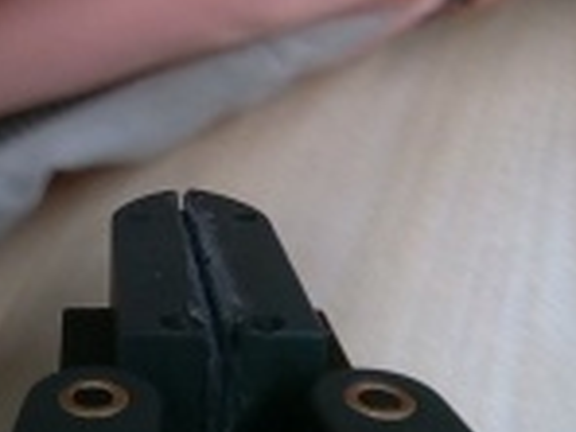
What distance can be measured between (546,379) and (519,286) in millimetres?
15

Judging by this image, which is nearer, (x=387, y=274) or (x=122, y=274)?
(x=122, y=274)

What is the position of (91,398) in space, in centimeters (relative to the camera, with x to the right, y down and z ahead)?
(-1.7, 1.6, 7.0)

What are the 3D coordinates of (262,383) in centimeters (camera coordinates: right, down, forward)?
(-0.3, 1.5, 7.8)

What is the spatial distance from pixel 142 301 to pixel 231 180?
0.060m

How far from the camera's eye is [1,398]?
11.5 cm

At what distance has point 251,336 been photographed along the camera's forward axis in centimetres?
7.7

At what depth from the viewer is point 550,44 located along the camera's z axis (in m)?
0.163

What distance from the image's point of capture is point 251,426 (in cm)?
7.8

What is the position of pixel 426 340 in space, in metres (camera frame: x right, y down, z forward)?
(0.020, 0.019, 0.134)

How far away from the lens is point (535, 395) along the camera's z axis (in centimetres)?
13.4

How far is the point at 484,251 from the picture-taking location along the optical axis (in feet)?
0.466

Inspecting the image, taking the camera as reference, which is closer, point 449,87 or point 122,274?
point 122,274

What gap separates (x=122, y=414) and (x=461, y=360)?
77 millimetres

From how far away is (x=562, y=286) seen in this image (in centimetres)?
14.2

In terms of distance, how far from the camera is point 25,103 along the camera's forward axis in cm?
10.2

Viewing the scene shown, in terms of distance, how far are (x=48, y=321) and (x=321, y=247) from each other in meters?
0.044

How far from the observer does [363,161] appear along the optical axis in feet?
0.474

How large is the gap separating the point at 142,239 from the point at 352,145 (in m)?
0.062

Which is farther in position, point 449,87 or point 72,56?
point 449,87

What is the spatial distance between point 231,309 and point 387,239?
63 millimetres
